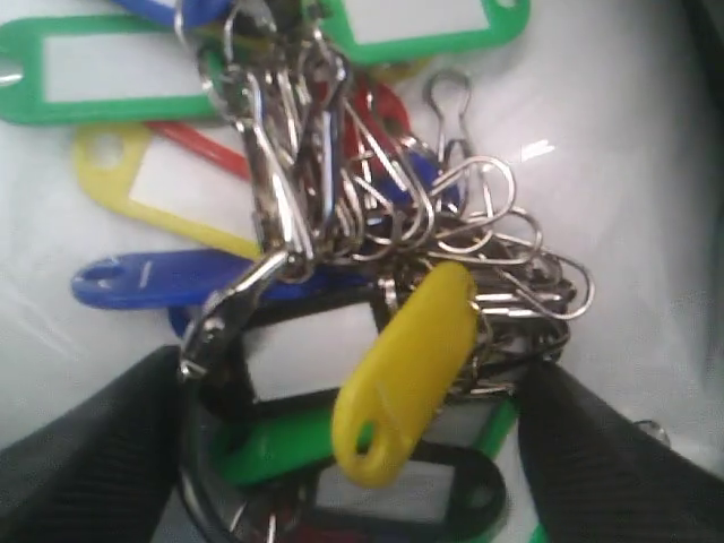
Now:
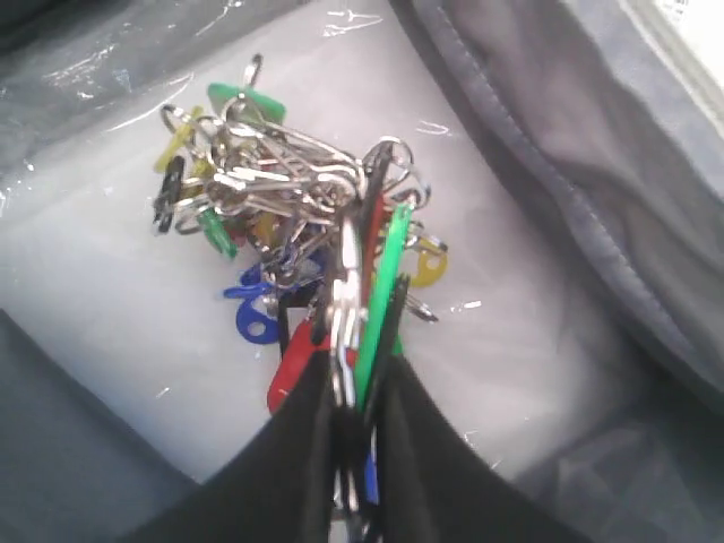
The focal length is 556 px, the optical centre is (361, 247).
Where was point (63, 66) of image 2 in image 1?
out of view
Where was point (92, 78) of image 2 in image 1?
out of view
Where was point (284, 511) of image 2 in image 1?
on the gripper
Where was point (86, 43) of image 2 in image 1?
out of view
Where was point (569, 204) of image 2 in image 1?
out of view
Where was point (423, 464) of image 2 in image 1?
on the gripper
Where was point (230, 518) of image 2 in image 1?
on the gripper
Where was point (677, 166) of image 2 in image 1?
out of view
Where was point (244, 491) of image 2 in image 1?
on the gripper
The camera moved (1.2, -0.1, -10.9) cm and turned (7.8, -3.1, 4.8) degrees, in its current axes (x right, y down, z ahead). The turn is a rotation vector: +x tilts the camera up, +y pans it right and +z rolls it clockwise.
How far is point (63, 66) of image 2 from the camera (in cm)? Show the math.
In image 1: out of view, so can't triangulate
Estimated depth ≈ 21.9 cm
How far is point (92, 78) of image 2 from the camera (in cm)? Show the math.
In image 1: out of view, so can't triangulate
Estimated depth ≈ 22.0 cm
